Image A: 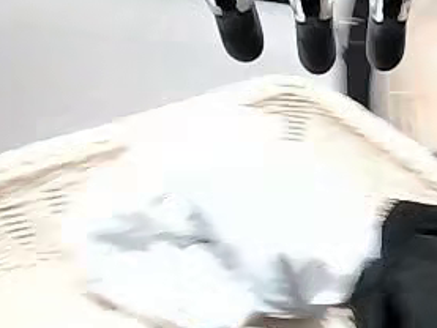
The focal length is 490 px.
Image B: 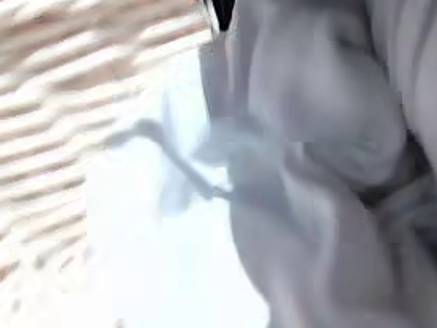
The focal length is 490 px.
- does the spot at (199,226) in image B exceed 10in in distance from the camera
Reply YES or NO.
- NO
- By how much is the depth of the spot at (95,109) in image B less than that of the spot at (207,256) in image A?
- 5.8in
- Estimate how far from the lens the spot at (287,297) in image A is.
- about 12.1in
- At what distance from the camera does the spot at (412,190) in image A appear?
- about 13.7in
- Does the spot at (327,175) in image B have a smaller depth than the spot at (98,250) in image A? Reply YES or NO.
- YES
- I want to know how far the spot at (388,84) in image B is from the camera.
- about 3.5in
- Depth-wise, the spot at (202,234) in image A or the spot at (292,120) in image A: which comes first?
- the spot at (202,234) in image A
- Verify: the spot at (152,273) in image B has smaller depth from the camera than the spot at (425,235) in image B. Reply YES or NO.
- NO
